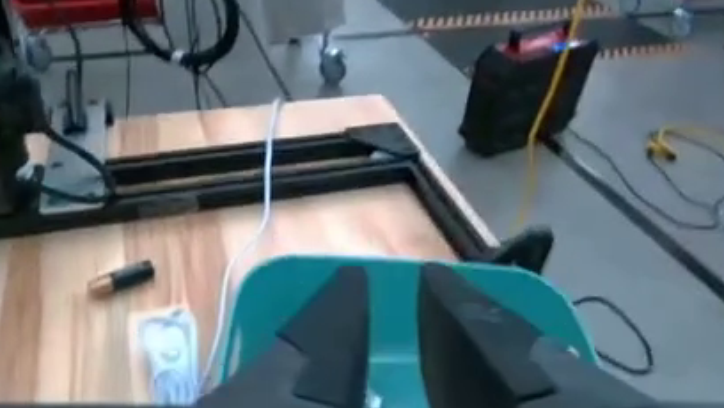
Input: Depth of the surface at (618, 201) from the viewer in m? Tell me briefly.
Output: It's 2.13 m away.
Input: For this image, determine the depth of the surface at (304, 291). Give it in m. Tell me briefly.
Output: It's roughly 0.38 m from the lens.
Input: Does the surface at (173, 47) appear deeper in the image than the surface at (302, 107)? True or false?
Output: true
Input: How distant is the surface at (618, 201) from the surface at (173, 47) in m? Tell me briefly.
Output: They're about 1.63 m apart.
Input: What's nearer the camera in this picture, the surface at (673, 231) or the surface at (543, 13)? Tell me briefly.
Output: The nearer one is the surface at (673, 231).
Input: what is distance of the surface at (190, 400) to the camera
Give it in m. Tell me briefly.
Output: It's 0.34 m away.
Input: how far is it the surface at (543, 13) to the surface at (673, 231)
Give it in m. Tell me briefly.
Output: Somewhere around 2.10 m.
